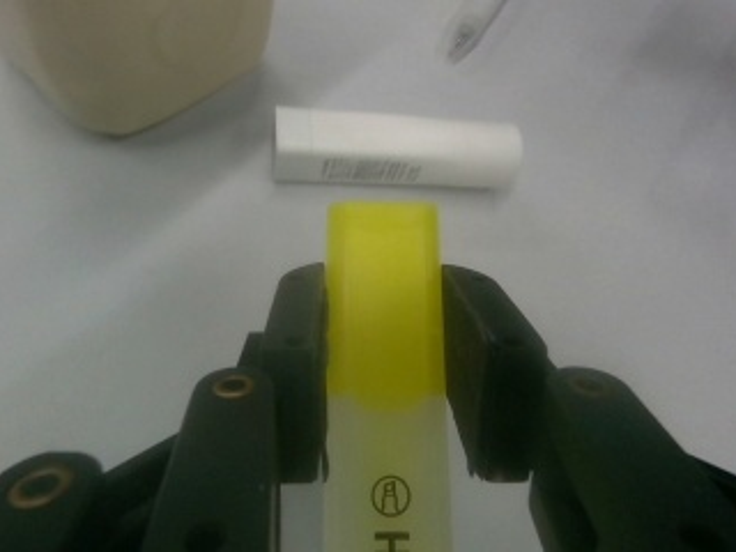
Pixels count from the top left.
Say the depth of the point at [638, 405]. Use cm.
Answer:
Roughly 7 centimetres
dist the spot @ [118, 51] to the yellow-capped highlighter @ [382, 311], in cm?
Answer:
Roughly 11 centimetres
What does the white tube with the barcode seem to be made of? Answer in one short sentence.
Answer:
It seems to be made of plastic.
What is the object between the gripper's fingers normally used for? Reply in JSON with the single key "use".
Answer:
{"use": "marking or highlighting text"}
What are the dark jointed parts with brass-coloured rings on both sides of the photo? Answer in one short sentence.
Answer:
They are the fingers of a gripper.
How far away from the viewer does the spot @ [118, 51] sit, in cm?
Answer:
Roughly 13 centimetres
